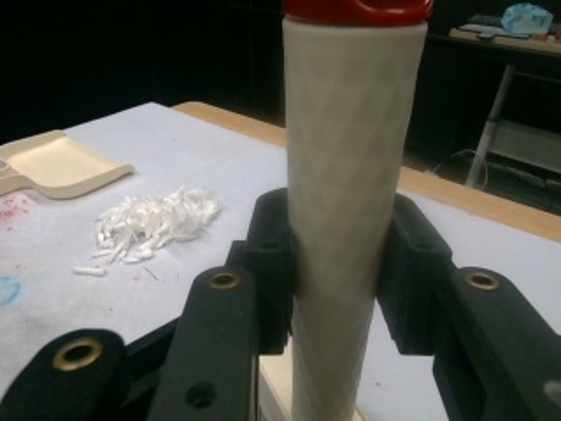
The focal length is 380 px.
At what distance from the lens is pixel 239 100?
1.686 m

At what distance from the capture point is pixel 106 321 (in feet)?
1.013

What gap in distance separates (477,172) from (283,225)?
1.726 meters

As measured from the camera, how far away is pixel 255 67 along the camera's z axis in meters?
1.585

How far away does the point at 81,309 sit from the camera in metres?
0.319

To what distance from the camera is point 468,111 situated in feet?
5.360

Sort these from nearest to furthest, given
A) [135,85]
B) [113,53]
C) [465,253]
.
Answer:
1. [465,253]
2. [113,53]
3. [135,85]

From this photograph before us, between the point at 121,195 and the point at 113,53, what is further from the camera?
the point at 113,53

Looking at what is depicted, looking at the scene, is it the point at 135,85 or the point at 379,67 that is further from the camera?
the point at 135,85

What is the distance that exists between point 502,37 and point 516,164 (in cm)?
89.9

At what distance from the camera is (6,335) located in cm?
29.8

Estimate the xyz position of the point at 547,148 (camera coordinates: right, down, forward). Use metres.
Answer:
(1.059, -0.247, 1.444)

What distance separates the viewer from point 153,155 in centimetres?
55.4

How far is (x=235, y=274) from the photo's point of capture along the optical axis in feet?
0.240

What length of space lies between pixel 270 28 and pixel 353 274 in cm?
156.4

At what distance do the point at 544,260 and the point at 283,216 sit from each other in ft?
1.276

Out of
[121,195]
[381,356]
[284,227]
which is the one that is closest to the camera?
[284,227]

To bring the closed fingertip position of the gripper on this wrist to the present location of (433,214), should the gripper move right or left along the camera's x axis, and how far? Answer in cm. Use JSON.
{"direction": "right", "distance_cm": 16.4}

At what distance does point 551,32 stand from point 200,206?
119.9 centimetres

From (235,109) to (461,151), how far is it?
104.9cm

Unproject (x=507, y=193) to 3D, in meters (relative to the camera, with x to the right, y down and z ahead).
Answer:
(1.097, -0.081, 1.775)

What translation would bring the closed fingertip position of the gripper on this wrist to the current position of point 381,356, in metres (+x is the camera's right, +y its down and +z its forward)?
(0.061, 0.103, 0.169)

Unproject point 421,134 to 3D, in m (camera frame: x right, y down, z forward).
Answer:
(0.728, -0.393, 1.923)

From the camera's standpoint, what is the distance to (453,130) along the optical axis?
5.710 ft

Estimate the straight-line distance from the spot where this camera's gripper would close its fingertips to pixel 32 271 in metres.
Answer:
0.347

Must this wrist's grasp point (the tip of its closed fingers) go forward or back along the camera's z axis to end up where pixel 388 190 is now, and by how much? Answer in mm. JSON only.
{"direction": "back", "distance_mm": 35}

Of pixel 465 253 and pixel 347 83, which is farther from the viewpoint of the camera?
pixel 465 253
